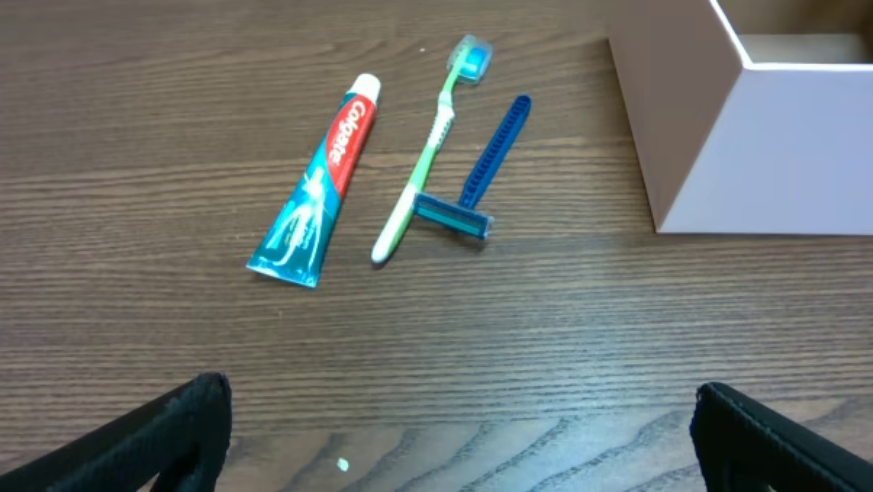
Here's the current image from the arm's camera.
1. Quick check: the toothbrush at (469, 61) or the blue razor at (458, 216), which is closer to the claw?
the blue razor
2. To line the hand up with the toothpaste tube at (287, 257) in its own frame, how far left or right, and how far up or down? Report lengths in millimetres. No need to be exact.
88 mm left, 42 mm down
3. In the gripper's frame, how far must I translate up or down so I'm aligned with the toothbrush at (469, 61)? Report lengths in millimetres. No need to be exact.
35 mm up
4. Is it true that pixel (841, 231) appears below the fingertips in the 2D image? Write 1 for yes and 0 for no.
0
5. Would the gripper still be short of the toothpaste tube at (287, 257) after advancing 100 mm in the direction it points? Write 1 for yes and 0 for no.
1
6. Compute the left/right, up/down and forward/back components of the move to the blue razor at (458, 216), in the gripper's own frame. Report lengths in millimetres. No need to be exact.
4 mm left, 27 mm down, 148 mm forward
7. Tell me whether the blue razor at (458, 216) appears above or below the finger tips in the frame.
above
